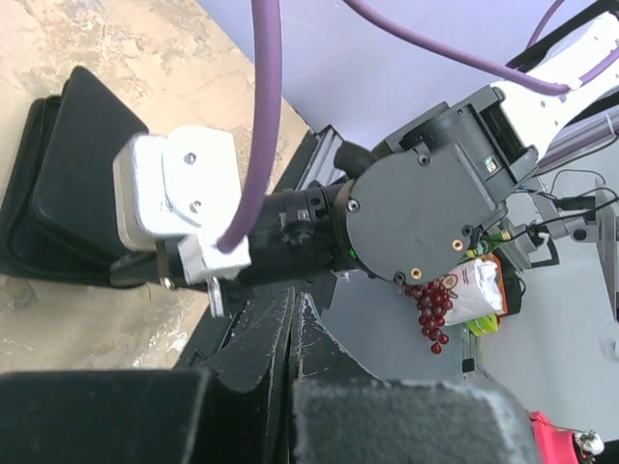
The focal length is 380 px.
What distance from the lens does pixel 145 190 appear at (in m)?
0.143

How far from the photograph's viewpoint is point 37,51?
0.401m

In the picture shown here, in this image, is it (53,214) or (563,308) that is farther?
(563,308)

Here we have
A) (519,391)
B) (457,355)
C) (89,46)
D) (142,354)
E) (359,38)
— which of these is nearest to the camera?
(142,354)

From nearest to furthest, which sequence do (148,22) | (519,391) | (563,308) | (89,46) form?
1. (89,46)
2. (148,22)
3. (519,391)
4. (563,308)

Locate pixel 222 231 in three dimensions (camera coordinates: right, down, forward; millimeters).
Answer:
(-38, -1, 154)

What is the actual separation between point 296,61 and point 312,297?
46.7cm

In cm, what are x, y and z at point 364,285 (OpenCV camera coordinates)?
(8.4, 8.8, 65.7)

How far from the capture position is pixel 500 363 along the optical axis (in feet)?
8.072

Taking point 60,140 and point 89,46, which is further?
point 89,46

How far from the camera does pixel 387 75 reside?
710 mm

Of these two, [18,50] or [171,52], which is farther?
[171,52]

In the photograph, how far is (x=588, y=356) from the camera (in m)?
2.130

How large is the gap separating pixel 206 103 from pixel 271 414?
57.3cm

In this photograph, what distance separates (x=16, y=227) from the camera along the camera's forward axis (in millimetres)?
287

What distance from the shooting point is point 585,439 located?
81.2 centimetres

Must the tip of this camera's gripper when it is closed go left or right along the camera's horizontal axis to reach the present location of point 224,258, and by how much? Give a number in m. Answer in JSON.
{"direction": "left", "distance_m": 0.031}

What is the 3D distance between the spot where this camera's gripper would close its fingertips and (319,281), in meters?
0.429

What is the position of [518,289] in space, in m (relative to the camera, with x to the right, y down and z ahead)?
(1.427, 0.383, 2.627)

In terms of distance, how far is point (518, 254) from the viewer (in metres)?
1.378

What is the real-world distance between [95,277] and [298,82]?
57.8 cm

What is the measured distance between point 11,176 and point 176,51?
335 mm

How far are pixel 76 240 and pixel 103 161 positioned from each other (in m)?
0.081

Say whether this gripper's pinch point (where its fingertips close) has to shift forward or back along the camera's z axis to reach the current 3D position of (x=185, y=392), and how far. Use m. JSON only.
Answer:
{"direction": "back", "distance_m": 0.116}

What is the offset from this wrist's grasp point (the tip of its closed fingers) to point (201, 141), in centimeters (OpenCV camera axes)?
(-3.9, -6.3, 0.6)

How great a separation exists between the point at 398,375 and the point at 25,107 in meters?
0.614

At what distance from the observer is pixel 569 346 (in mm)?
2233
